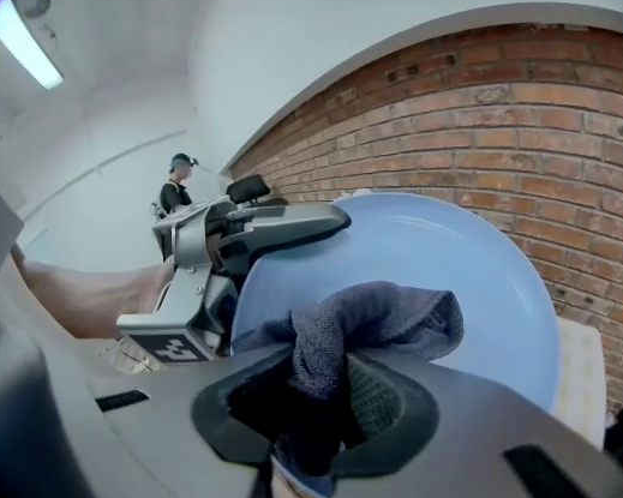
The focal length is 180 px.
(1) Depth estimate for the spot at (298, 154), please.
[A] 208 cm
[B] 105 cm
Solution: [B]
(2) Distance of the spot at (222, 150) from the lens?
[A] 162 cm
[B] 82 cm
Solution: [A]
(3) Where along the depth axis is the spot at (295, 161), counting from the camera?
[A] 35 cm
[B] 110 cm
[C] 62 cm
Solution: [B]
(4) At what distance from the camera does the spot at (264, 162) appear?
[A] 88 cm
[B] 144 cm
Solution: [B]
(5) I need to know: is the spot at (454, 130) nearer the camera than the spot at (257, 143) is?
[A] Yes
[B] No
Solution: [A]
